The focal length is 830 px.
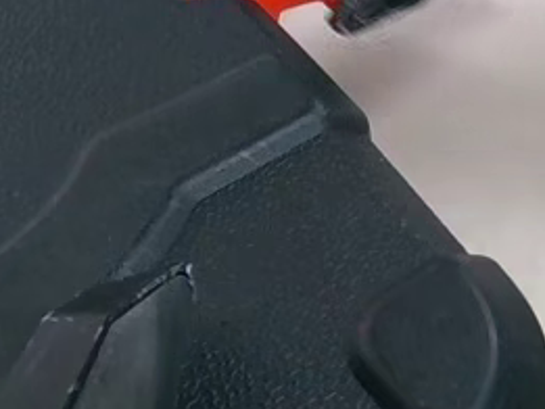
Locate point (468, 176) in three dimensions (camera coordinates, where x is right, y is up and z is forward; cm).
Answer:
(4.5, 0.7, 18.8)

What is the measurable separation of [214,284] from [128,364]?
0.105 ft

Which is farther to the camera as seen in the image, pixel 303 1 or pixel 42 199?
pixel 303 1

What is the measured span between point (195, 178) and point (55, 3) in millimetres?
47

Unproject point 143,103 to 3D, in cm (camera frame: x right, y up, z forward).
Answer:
(-2.0, 1.6, 13.4)

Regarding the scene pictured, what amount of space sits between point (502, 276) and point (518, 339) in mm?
11

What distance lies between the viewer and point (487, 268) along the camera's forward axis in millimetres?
112

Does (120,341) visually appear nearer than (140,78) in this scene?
Yes

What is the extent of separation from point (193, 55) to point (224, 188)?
0.028 m

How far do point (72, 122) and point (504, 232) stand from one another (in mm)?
95

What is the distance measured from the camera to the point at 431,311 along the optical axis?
0.106m

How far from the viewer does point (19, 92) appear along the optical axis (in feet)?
0.448

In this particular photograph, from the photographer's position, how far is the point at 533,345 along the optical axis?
10.4cm

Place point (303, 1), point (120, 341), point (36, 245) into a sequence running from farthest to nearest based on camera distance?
point (303, 1), point (36, 245), point (120, 341)

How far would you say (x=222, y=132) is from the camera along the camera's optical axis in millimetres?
129

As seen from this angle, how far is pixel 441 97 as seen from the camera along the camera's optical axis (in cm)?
20.4

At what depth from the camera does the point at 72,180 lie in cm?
12.5

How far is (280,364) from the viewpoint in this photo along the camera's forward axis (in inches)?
4.17

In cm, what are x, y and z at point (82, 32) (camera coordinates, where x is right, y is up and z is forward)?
(-3.1, 2.9, 14.5)

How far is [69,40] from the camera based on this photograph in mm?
144

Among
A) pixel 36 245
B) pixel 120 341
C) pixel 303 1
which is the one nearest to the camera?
pixel 120 341
